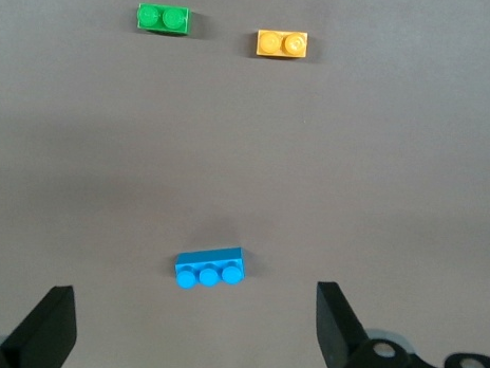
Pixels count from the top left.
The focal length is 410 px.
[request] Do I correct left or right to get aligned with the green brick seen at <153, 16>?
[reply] Left, as far as I can tell.
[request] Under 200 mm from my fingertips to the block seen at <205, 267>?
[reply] no
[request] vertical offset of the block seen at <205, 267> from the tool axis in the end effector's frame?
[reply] The up/down offset of the block seen at <205, 267> from the tool axis, in the gripper's frame, is 153 mm down.
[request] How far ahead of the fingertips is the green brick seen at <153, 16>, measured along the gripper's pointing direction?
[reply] Roughly 359 mm ahead of the tips.
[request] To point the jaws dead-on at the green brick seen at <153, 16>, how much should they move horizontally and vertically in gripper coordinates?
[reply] You'd move 77 mm to the left and 180 mm up.
